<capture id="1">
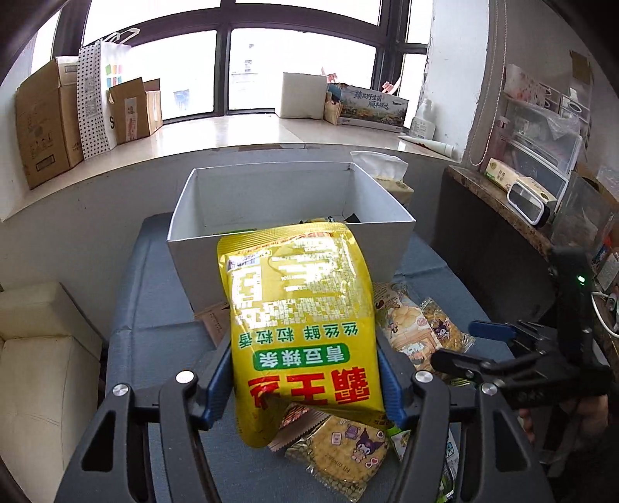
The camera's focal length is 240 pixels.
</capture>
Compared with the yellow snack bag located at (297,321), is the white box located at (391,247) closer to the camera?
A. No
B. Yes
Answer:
A. No
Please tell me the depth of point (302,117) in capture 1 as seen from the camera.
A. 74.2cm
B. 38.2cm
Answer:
A. 74.2cm
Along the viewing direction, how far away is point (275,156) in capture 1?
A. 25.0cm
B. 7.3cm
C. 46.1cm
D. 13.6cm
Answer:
C. 46.1cm
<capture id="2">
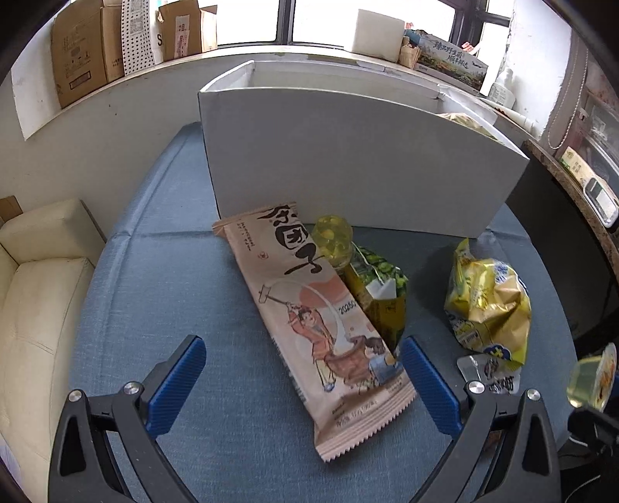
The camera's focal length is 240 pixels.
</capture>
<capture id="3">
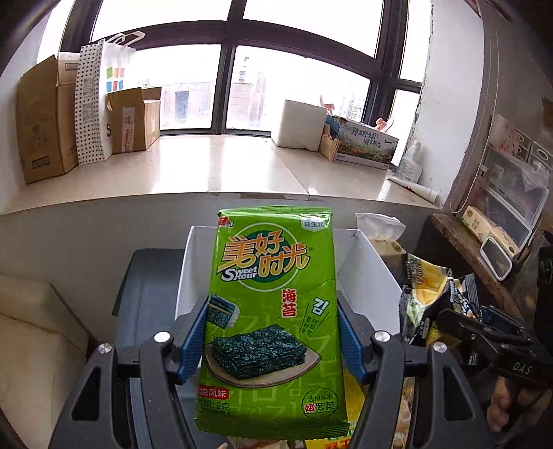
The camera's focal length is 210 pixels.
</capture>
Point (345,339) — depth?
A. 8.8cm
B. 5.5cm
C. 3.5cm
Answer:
A. 8.8cm
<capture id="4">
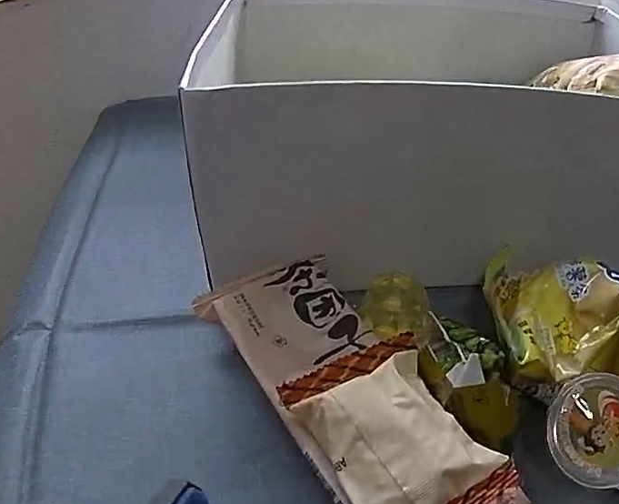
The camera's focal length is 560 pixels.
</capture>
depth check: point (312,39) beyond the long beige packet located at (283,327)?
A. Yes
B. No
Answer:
A. Yes
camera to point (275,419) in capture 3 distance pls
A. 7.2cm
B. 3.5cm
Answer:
A. 7.2cm
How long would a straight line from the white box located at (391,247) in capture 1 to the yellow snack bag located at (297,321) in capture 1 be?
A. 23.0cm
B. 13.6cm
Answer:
A. 23.0cm
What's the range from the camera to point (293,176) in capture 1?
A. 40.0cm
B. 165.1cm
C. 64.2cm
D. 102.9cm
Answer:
A. 40.0cm
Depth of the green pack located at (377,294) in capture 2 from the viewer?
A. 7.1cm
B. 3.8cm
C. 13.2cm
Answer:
C. 13.2cm
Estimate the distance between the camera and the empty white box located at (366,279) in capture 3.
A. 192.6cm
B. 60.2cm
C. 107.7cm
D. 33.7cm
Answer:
D. 33.7cm
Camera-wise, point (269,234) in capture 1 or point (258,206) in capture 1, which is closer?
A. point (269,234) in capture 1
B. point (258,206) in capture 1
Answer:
A. point (269,234) in capture 1
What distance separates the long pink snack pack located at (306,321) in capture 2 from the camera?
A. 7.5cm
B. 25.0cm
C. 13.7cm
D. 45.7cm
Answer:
C. 13.7cm
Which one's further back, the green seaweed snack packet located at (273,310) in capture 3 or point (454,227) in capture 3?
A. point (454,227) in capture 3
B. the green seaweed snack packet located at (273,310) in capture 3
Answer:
A. point (454,227) in capture 3
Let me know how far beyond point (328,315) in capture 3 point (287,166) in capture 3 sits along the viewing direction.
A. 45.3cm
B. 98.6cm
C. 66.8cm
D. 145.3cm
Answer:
A. 45.3cm
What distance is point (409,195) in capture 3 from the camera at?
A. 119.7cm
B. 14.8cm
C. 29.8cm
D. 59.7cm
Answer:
D. 59.7cm
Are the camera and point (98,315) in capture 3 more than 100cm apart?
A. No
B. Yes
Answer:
A. No
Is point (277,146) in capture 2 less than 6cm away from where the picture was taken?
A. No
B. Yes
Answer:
A. No
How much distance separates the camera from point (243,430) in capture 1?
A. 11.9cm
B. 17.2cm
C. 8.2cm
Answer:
C. 8.2cm
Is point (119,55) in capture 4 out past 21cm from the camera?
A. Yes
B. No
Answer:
A. Yes
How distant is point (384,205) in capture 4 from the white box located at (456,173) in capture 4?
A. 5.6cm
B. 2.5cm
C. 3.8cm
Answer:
C. 3.8cm
